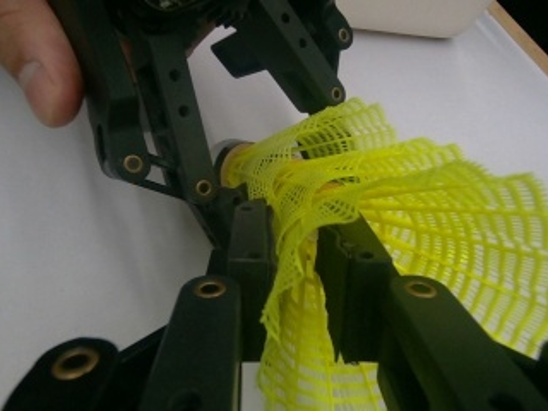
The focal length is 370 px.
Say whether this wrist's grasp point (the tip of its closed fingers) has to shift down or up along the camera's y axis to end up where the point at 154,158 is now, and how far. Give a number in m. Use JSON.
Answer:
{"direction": "up", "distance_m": 0.020}

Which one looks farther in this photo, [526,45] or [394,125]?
[526,45]

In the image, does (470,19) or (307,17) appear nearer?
(307,17)

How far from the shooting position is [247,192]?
0.407ft

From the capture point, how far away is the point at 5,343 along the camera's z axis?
12.3cm

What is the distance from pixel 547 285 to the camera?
9.7 cm

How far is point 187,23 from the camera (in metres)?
0.108

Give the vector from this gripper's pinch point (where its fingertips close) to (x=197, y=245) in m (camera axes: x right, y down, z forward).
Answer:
(-0.039, 0.011, 0.052)

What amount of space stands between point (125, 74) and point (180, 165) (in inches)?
1.13

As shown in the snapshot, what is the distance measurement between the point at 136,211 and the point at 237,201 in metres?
0.078

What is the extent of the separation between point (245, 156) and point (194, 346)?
0.285 feet

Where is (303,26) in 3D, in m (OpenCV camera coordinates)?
(0.011, -0.067, 0.140)

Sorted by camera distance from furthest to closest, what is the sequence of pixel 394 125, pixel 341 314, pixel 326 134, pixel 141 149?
pixel 394 125, pixel 326 134, pixel 141 149, pixel 341 314

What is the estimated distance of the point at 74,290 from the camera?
0.139 m

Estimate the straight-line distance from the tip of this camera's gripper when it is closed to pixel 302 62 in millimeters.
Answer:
60

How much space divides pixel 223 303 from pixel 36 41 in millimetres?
87

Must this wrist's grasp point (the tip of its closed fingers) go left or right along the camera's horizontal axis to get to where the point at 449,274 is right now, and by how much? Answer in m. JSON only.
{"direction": "right", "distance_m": 0.046}

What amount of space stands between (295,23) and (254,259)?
0.301ft

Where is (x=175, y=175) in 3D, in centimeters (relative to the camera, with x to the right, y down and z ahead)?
(-3.1, -0.9, 11.7)

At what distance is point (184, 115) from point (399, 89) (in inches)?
8.54

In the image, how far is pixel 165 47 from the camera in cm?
10.3

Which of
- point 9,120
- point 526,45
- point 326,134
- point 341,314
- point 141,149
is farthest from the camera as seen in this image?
point 526,45

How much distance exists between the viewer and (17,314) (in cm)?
12.8

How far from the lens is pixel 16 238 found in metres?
0.140

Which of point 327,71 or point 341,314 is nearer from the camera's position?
point 341,314

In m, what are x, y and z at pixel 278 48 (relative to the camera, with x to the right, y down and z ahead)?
(0.001, -0.056, 0.133)

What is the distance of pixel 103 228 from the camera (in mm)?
154
